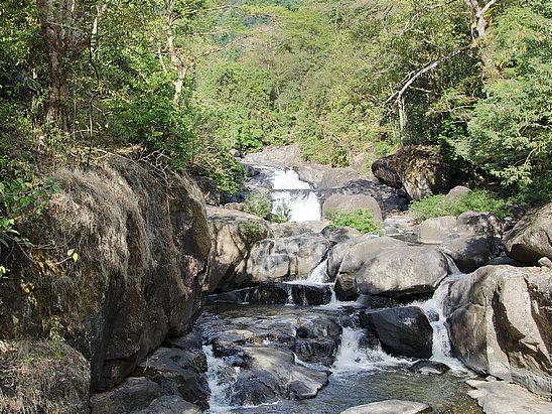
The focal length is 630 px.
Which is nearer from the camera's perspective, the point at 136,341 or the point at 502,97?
the point at 136,341

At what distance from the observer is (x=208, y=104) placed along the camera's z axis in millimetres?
20960

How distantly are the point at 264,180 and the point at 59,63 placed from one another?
20072 mm

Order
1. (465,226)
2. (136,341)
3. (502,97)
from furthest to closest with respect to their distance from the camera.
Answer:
(465,226)
(502,97)
(136,341)

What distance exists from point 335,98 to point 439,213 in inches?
289

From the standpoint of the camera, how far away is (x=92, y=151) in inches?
340

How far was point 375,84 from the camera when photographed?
2495 centimetres

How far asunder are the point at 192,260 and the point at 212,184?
7.70m

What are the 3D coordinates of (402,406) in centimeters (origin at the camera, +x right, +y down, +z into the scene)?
(205, 324, 1012)

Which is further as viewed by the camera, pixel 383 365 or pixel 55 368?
pixel 383 365

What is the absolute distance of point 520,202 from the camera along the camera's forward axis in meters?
20.1

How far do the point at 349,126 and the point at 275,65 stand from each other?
488 inches

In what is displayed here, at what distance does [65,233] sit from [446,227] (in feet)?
48.5

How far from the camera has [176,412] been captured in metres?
8.90

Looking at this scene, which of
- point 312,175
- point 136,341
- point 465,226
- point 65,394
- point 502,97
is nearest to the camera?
point 65,394

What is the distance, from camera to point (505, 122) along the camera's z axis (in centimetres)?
1527

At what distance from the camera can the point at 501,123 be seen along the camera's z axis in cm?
1539

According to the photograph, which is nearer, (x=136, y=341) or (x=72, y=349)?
(x=72, y=349)

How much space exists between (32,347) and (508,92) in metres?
12.9

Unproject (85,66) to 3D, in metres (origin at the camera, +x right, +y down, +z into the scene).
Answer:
(-2.68, -1.97, 9.03)

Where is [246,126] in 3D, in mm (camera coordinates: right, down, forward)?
(-1738, -4764, 37521)

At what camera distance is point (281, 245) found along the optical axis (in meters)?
18.6

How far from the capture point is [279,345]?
12441 millimetres
